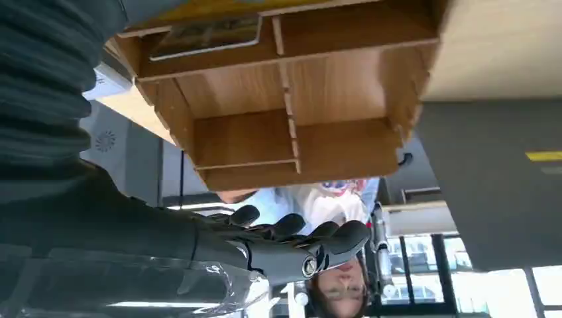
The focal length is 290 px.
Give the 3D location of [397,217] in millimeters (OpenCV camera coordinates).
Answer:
(1069, 524, 2643)

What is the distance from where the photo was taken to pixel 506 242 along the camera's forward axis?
12.65 inches

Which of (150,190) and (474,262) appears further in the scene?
(150,190)

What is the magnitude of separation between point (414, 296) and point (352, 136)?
469.2 cm

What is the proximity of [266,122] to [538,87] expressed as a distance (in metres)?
0.42

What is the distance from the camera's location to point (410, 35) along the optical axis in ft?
0.58

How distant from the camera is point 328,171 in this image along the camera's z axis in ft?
0.92

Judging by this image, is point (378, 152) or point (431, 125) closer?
point (378, 152)

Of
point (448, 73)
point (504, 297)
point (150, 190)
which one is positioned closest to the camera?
point (448, 73)

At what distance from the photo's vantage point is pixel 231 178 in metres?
0.29

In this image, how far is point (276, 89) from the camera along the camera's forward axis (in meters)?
0.26

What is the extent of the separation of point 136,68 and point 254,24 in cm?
9.1

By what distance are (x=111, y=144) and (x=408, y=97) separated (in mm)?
1223

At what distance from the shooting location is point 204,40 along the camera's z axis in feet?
0.48

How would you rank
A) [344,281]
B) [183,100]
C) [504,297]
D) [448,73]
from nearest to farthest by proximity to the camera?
[183,100]
[448,73]
[344,281]
[504,297]

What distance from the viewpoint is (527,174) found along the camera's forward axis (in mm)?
374

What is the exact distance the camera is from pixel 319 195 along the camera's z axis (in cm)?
89.8

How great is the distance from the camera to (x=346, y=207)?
0.95m

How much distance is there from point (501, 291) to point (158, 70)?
5.12 meters

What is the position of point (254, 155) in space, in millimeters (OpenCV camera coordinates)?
(-25, -5, 267)

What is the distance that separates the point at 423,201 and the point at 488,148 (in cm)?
217.3

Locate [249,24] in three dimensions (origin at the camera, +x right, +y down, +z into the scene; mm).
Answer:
(-17, -73, 153)
